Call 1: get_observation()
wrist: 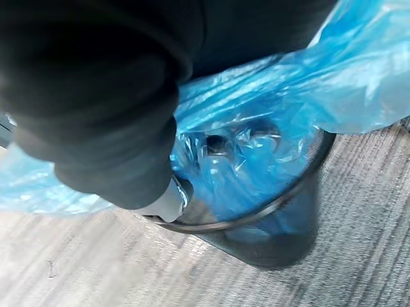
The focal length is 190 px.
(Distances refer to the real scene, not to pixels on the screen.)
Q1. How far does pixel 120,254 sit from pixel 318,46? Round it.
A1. I'd say 21 inches.

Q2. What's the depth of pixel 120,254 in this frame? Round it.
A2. Approximately 19 inches.

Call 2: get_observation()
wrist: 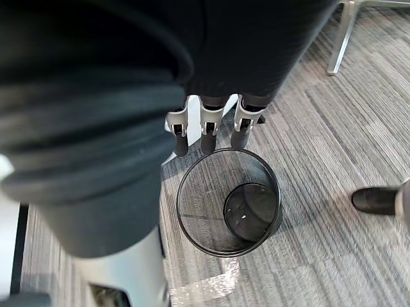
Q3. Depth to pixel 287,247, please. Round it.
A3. I'd estimate 21 inches.

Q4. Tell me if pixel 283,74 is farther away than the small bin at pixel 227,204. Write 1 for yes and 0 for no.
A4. 0

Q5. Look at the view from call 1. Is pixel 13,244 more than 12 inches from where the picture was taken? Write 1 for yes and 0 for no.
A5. 1

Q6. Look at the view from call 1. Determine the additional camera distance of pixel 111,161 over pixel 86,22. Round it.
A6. Pixel 111,161 is farther by 1 inch.

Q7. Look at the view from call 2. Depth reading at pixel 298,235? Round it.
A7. The depth is 21 inches.

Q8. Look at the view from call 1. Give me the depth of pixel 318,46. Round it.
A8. The camera is 3 inches from pixel 318,46.

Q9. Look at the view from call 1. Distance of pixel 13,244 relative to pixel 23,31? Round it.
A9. roughly 41 inches

